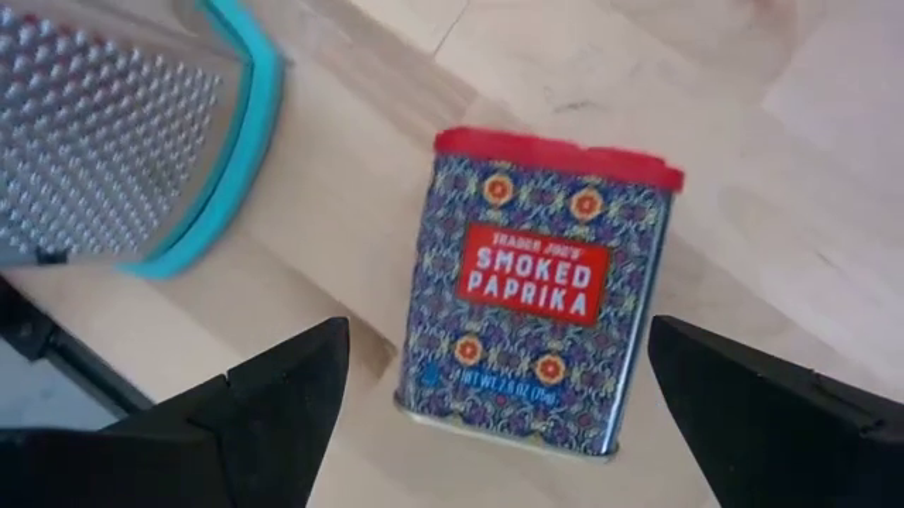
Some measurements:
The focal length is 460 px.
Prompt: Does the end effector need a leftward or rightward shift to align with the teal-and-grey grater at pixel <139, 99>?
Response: left

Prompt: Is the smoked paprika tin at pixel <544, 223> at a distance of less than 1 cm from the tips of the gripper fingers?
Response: no

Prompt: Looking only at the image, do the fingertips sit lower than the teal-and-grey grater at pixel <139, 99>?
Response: yes

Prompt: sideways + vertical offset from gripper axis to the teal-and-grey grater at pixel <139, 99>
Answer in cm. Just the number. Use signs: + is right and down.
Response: [-9.9, -5.2]

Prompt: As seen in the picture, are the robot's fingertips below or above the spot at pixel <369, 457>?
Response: above

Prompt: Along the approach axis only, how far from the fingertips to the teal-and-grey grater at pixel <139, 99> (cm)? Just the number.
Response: 3.8

